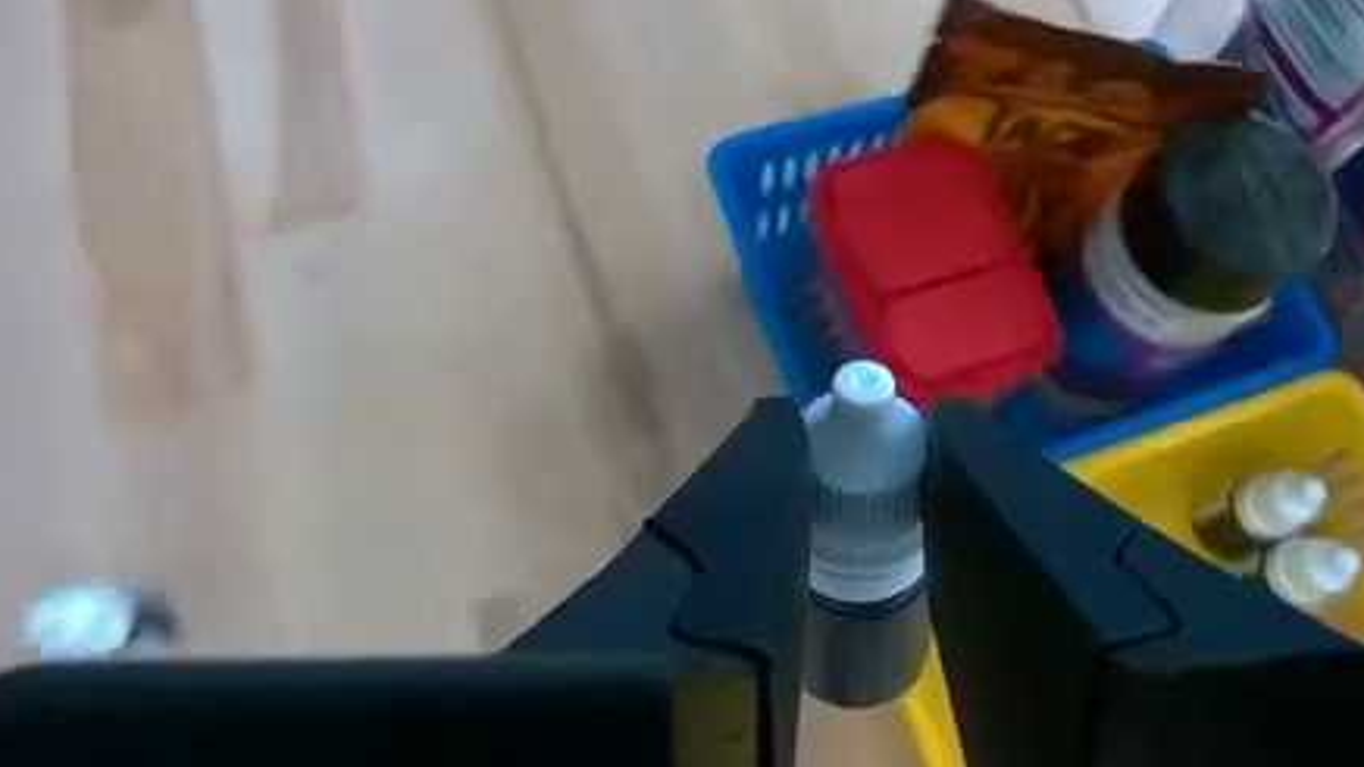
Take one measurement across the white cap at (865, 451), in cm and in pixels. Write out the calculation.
Physical span ~ 2.4 cm
Endpoints: (865, 361), (865, 602)
Apparent span = 602 - 361 = 241 px
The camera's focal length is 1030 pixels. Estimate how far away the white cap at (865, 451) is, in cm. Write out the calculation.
Depth = focal length * physical span / apparent span = 1030 * 2.4 / 241 = 10.3 cm
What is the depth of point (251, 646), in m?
0.270
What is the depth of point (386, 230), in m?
0.324
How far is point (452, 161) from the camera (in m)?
0.337
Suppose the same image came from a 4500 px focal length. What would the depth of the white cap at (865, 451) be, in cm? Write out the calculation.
Depth = focal length * physical span / apparent span = 4500 * 2.4 / 241 = 44.8 cm
